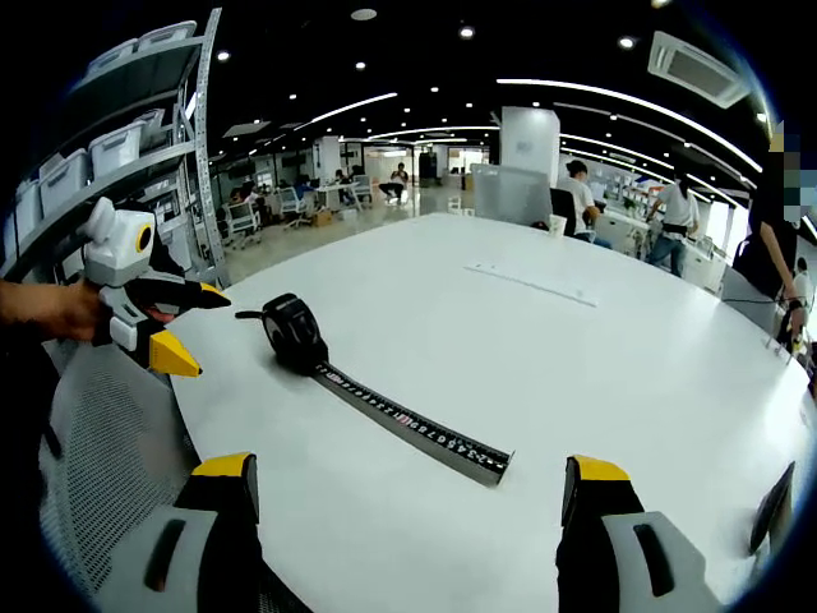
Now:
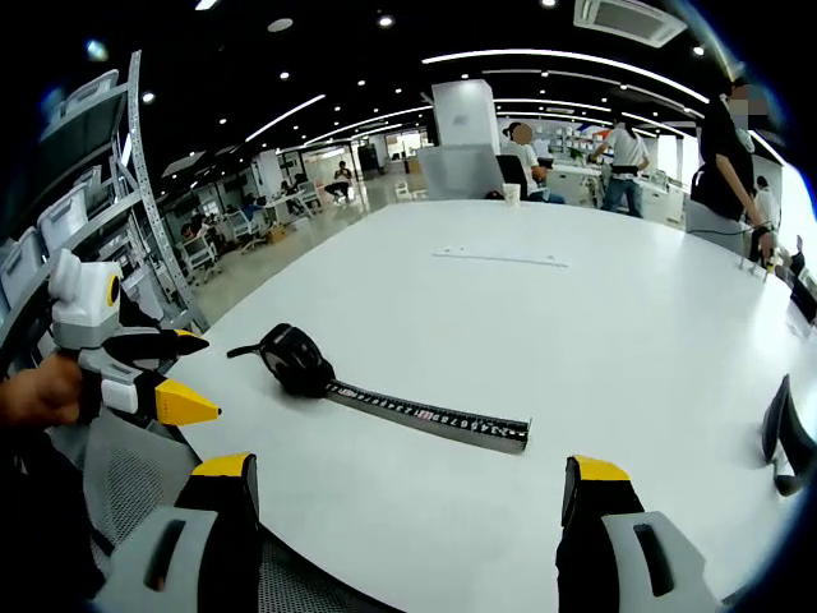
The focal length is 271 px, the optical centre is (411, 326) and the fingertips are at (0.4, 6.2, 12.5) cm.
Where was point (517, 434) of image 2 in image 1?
[495, 464]
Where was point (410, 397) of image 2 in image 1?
[393, 398]
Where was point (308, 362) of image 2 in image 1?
[303, 336]
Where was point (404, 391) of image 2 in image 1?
[392, 391]
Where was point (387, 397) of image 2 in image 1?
[371, 392]
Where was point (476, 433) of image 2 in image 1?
[452, 453]
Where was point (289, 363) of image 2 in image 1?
[284, 333]
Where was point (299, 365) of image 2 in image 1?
[294, 338]
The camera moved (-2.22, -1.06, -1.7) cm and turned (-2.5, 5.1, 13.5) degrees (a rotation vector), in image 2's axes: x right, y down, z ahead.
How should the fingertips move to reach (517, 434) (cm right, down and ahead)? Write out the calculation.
In image 1: (495, 464)
Lens distortion: noticeable, but triangulation still works here
Corrected for the turn = (495, 464) rotated by (2.5, -5.1, -13.5) degrees = (495, 427)
Parallax in x = 495 - 517 = -22 px
Pixels from centre = 495 - 411 = 84 px
Depth = (focal length * move right - pixels from centre * move ahead) / parallax = (271 * (-2.22) - 84 * (-1.7)) / (-22) = (-601.62 - (-142.8)) / (-22) = -458.82 / (-22) = 20.9 cm
Right of the camera ~ 9.2 cm
Down from the camera ~ 9.4 cm
From the fingertips = (right, down, depth) - fingertips = (9.2, 9.4, 20.9) - (0.4, 6.2, 12.5) = (8.8, 3.2, 8.4) cm
If I closed now, would that point be between the fingertips? no
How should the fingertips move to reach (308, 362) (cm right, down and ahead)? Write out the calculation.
In image 1: (303, 336)
Lens distortion: small
Corrected for the turn = (303, 336) rotated by (2.5, -5.1, -13.5) degrees = (279, 353)
Parallax in x = 279 - 308 = -29 px
Pixels from centre = 279 - 411 = -132 px
Depth = (focal length * move right - pixels from centre * move ahead) / parallax = (271 * (-2.22) - (-132) * (-1.7)) / (-29) = (-601.62 - 224.4) / (-29) = -826.02 / (-29) = 28.5 cm
Right of the camera ~ -11.6 cm
Down from the camera ~ 4.0 cm
From the fingertips = (right, down, depth) - fingertips = (-11.6, 4.0, 28.5) - (0.4, 6.2, 12.5) = (-12.0, -2.2, 16.0) cm
If I closed now, would that point be between the fingertips? no
